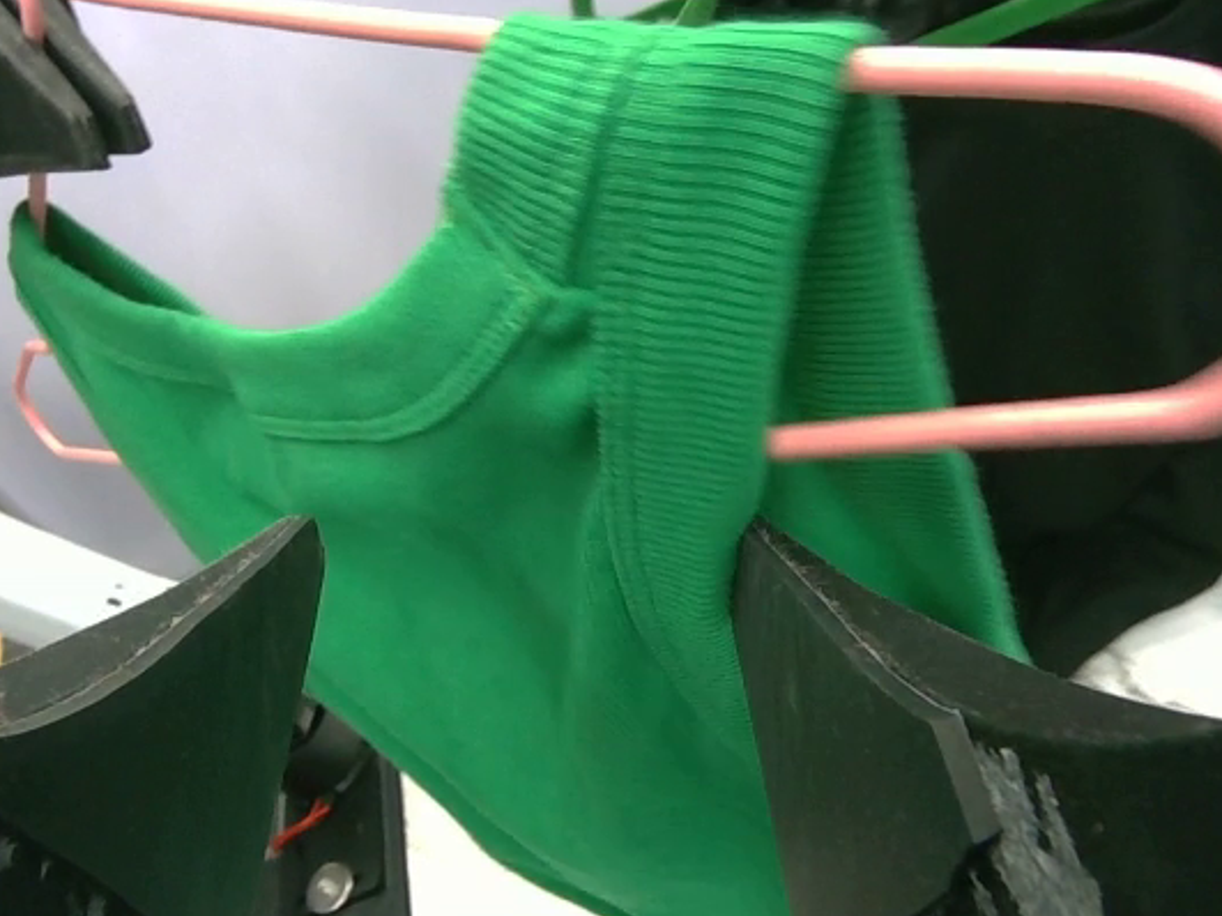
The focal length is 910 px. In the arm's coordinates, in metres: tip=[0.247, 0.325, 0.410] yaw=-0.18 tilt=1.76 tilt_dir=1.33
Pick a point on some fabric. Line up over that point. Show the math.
Fabric: at (666, 268)
Where the gripper would land: (582, 652)
Offset right in the image: about 0.037 m
Offset up in the image: about 0.000 m
Image right, in the arm's axes = (cos(yaw), sin(yaw)) = (cos(-0.18), sin(-0.18)) = (0.984, -0.179)
Image up, in the arm's axes = (-sin(yaw), cos(yaw)) = (0.179, 0.984)
Move = offset right * image right + offset up * image up = 0.037 * (0.984, -0.179) + 0.000 * (0.179, 0.984) = (0.036, -0.007) m
New position = tip + move = (0.247, 0.325) + (0.036, -0.007) = (0.283, 0.318) m
Distance to move = sqrt(0.036^2 + (-0.007)^2) = 0.037 m
Lined up already (within 0.02 m)? 0.037 >= 0.02, so no
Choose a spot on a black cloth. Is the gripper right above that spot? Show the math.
Black cloth: at (1094, 256)
Where the gripper would land: (582, 652)
Offset right in the image: about 0.200 m
Offset up in the image: about 0.239 m
Image right, in the arm's axes = (cos(yaw), sin(yaw)) = (cos(-0.18), sin(-0.18)) = (0.984, -0.179)
Image up, in the arm's axes = (-sin(yaw), cos(yaw)) = (0.179, 0.984)
Move = offset right * image right + offset up * image up = 0.200 * (0.984, -0.179) + 0.239 * (0.179, 0.984) = (0.240, 0.199) m
New position = tip + move = (0.247, 0.325) + (0.240, 0.199) = (0.487, 0.524) m
Distance to move = sqrt(0.240^2 + 0.199^2) = 0.312 m
Lined up (within 0.02 m)? 0.312 >= 0.02, so no
